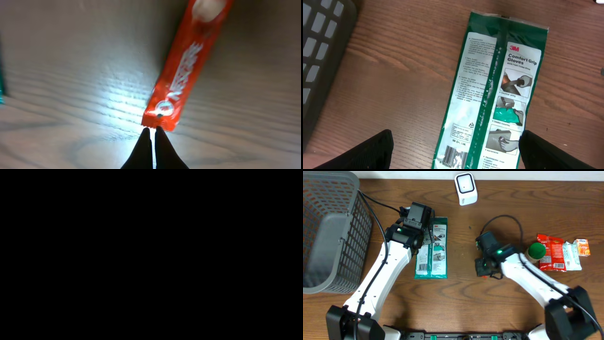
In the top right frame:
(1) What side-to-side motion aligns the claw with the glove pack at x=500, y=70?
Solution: 76 millimetres to the right.
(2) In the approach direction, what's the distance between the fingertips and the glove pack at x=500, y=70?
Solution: 165 millimetres.
